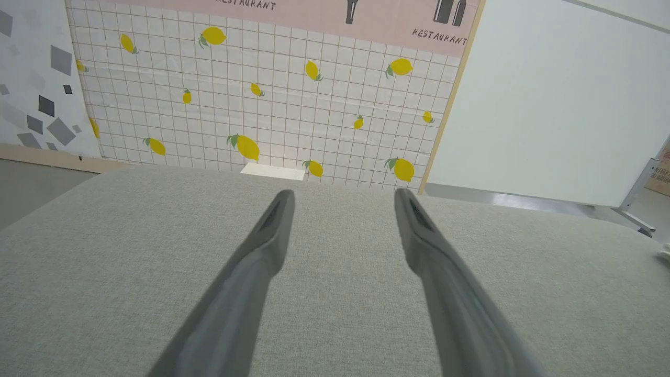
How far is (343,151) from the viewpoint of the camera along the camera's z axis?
3.172 ft

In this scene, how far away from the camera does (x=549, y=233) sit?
0.417m

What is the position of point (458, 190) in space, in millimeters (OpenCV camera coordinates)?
(609, 58, 1250)

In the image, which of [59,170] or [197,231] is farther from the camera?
[59,170]

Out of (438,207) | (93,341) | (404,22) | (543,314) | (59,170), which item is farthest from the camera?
(59,170)

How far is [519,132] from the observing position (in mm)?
1114

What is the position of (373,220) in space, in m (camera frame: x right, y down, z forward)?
(0.060, 0.060, 0.379)

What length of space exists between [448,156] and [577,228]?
0.750 meters

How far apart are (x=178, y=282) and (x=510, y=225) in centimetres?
47.8

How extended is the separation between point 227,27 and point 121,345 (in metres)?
0.858

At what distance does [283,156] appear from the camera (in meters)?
0.981

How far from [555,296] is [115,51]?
1.231 m

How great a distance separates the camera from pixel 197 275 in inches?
9.96

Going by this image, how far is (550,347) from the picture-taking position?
23.0 cm

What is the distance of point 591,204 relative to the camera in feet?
4.213

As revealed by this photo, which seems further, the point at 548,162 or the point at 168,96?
the point at 548,162

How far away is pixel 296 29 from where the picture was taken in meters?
0.787

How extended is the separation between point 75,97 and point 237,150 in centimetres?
59.2

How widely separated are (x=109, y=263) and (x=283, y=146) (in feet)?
2.436

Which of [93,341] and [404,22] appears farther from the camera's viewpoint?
[404,22]

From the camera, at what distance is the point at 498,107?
3.497 ft

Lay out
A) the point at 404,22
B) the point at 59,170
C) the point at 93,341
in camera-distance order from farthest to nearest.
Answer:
the point at 59,170, the point at 404,22, the point at 93,341

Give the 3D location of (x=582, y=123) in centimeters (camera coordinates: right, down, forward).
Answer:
(110.0, -24.4, 108.7)
